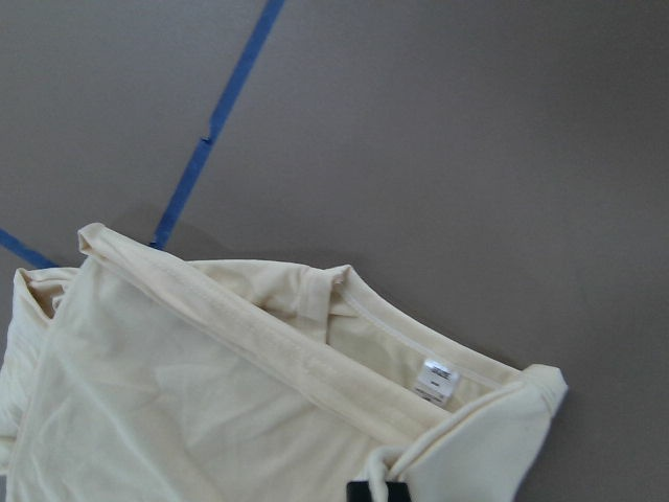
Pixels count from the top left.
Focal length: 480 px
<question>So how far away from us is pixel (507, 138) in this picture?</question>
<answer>Pixel (507, 138) sits about 267 millimeters away.</answer>
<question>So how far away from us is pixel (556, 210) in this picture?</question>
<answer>Pixel (556, 210) sits about 263 millimeters away.</answer>
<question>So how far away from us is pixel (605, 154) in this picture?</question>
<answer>Pixel (605, 154) sits about 257 millimeters away.</answer>
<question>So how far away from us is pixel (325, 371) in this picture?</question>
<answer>Pixel (325, 371) sits about 263 millimeters away.</answer>
